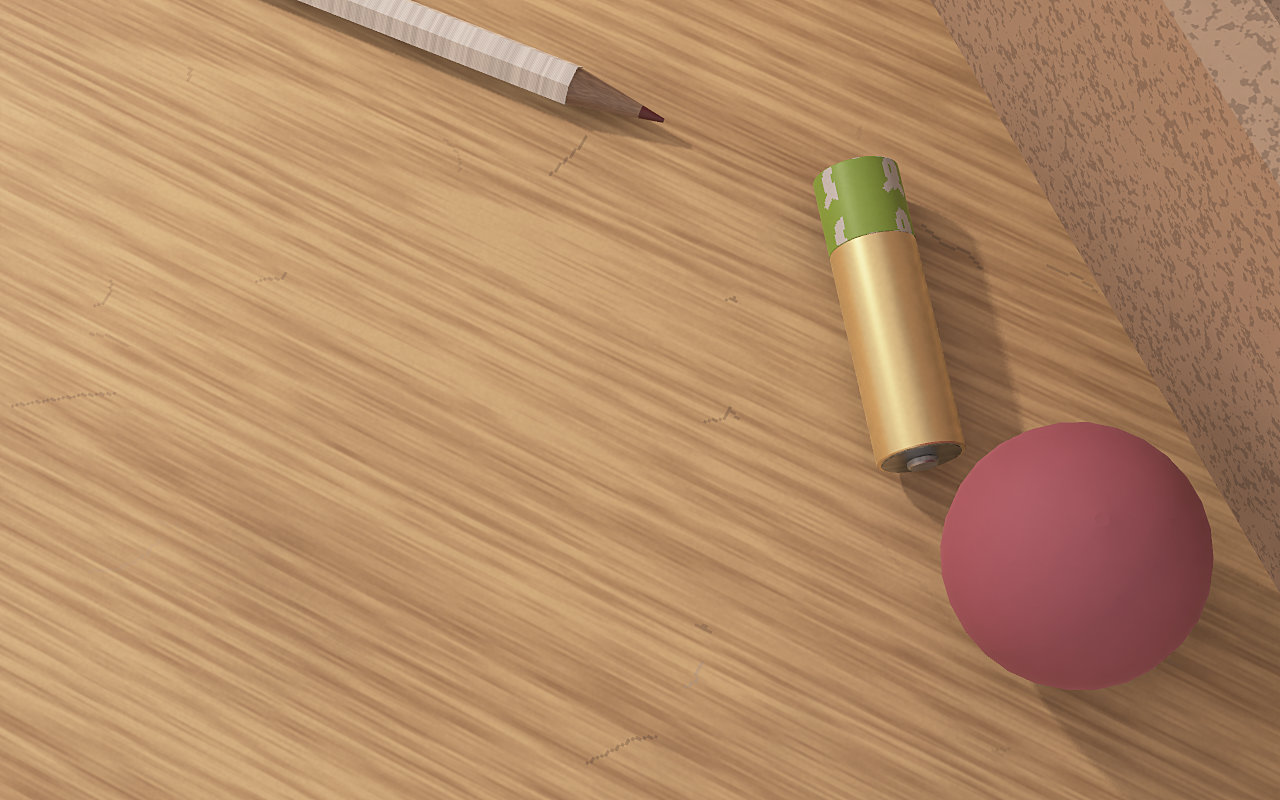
How far away does the spot at pixel [998, 510] sit from the point where this was shot (cm)?
=> 30.9cm.
Can you tell how far the battery at [888, 315] is from the camera (cm)?
=> 34.0cm.
Which is the more faraway one, the ball at [1071, 567] or the spot at pixel [933, 4]?
=> The spot at pixel [933, 4].
Give me the depth of the spot at pixel [859, 368]. Use cm.
=> 34.2cm.
